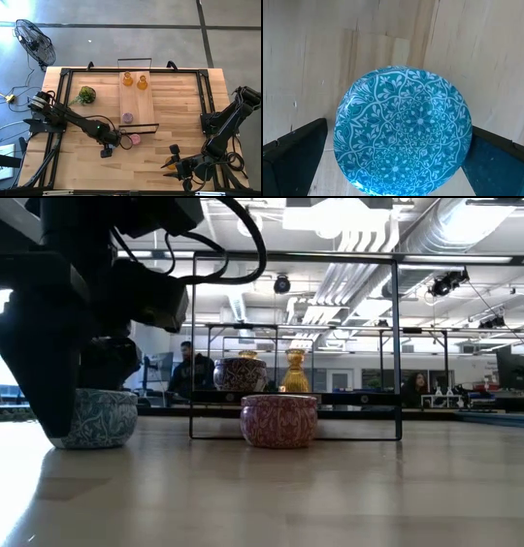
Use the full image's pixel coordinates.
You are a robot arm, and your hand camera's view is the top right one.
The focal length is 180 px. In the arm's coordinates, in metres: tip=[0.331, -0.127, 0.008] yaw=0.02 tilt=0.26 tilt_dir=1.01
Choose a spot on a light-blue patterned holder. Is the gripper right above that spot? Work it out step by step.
Light-blue patterned holder: at (403, 130)
Going straight down, the gripper lands at: (387, 130)
Offset right in the image ≈ 0.000 m
Offset up in the image ≈ 0.009 m
Image right, in the arm's axes = (cos(yaw), sin(yaw)) = (cos(0.02), sin(0.02)) = (1.000, 0.020)
Image up, in the arm's axes = (-sin(yaw), cos(yaw)) = (-0.020, 1.000)
Move = offset right × image right + offset up × image up = 0.000 × (1.000, 0.020) + 0.009 × (-0.020, 1.000) = (0.000, 0.009) m
New position = tip + move = (0.331, -0.127) + (0.000, 0.009) = (0.331, -0.118) m
Distance to move = √(0.000² + 0.009²) = 0.009 m
Lined up (within 0.02 m)? 0.009 < 0.02, so yes
